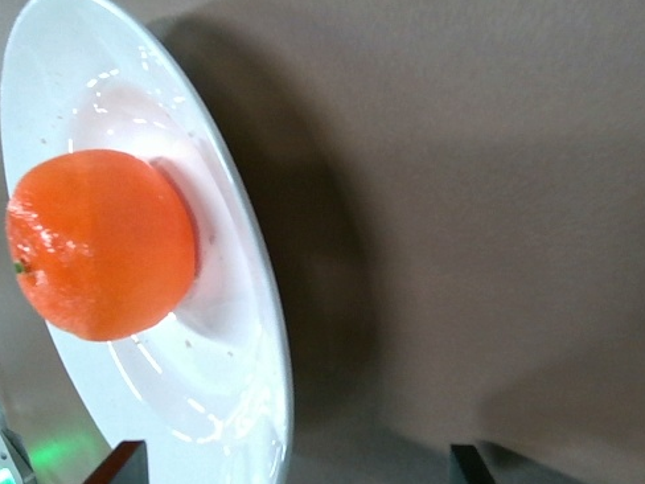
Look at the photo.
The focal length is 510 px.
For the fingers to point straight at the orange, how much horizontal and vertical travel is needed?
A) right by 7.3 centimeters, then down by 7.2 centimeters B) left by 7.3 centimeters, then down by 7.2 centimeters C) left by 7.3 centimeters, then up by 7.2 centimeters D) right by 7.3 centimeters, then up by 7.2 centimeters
C
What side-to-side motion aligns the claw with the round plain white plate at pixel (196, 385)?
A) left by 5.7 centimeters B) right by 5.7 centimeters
A
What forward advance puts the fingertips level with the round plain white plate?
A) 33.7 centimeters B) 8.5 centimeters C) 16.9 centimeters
B
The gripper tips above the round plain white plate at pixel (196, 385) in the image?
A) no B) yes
A
